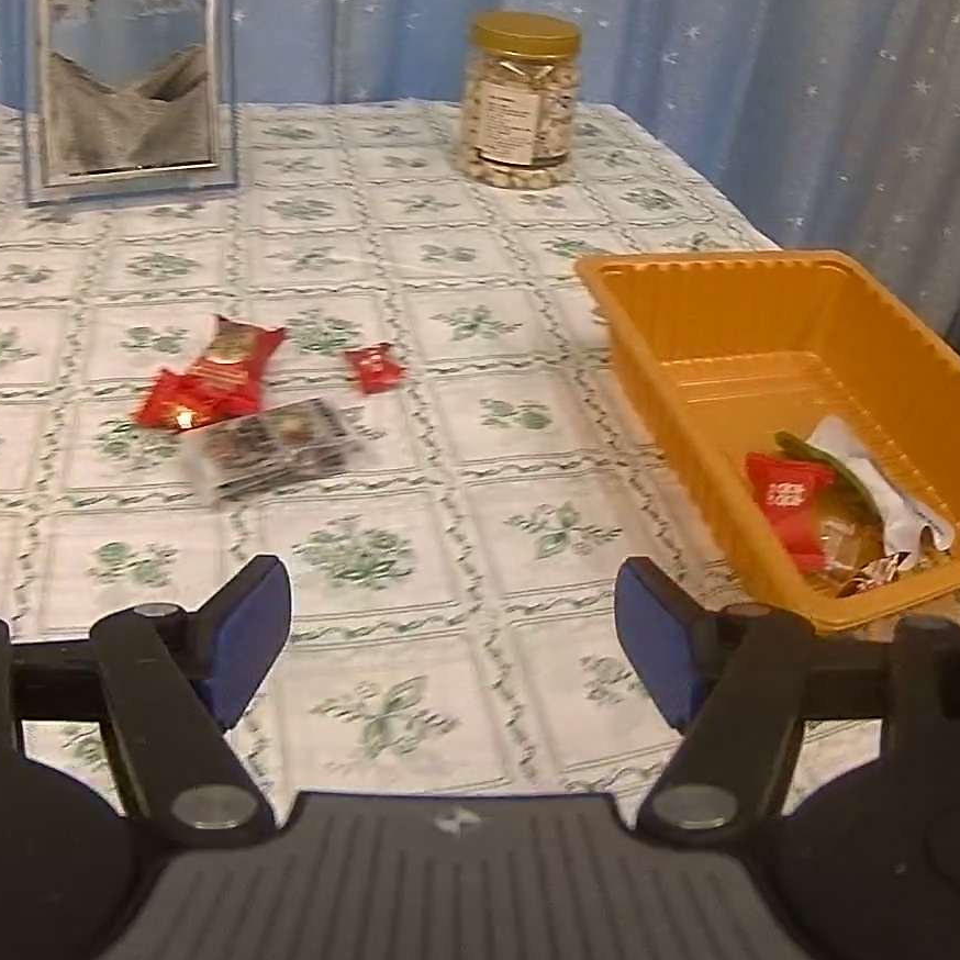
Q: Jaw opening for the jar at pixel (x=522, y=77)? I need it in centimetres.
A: The estimated width of the jar at pixel (x=522, y=77) is 9.5 centimetres.
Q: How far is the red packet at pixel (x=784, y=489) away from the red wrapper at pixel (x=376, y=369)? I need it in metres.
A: From the red packet at pixel (x=784, y=489) to the red wrapper at pixel (x=376, y=369) it is 0.227 metres.
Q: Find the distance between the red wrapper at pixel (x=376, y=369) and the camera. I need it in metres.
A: In camera coordinates, the red wrapper at pixel (x=376, y=369) has a depth of 0.455 metres.
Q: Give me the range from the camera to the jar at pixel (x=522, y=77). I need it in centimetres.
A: Along the camera's viewing axis, the jar at pixel (x=522, y=77) is 64.4 centimetres out.
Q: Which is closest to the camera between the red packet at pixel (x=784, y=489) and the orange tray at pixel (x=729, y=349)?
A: In the depth comparison of the red packet at pixel (x=784, y=489) and the orange tray at pixel (x=729, y=349), the closer one is the red packet.
